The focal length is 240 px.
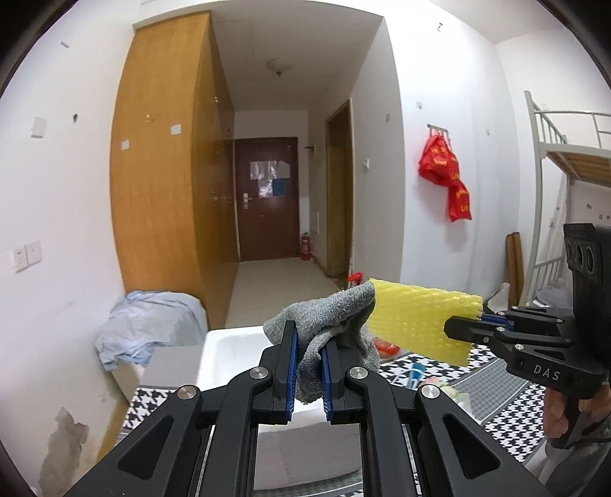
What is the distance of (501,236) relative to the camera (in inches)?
64.26

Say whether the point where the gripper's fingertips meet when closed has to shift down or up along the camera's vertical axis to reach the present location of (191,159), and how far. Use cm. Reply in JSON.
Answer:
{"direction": "up", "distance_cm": 63.9}

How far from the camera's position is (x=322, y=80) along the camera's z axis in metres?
2.18

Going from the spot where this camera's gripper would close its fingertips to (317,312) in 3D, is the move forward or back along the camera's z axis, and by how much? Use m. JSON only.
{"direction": "back", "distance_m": 0.030}

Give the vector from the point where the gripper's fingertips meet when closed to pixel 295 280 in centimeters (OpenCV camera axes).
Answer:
(-15.5, 14.4, 287.0)

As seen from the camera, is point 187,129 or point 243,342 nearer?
point 243,342

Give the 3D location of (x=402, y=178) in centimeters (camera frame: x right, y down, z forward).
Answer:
(59.5, -54.5, 131.7)

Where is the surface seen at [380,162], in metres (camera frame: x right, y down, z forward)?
(0.532, -0.759, 1.549)

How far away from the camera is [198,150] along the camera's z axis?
4.083 feet

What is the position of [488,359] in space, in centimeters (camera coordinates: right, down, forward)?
(41.5, 21.5, 39.0)

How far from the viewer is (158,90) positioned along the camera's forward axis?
90.3 cm

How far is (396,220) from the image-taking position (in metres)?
1.46

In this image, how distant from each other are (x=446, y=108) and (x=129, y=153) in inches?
84.03

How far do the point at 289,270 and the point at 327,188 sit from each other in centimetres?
129.1

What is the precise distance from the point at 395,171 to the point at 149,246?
1.62m

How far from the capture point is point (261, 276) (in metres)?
3.17

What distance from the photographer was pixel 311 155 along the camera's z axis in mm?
3392

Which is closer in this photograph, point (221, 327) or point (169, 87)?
point (169, 87)

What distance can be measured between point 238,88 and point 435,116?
7.997ft

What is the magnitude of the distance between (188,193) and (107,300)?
805 mm

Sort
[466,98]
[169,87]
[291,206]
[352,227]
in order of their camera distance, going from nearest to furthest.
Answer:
[169,87] → [466,98] → [352,227] → [291,206]

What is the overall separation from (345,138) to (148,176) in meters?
2.15

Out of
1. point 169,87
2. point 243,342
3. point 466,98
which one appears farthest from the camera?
point 466,98

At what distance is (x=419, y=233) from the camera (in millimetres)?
1413

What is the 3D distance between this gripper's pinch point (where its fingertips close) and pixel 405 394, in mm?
71

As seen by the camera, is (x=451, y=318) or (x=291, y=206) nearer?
(x=451, y=318)

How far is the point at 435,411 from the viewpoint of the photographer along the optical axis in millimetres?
55
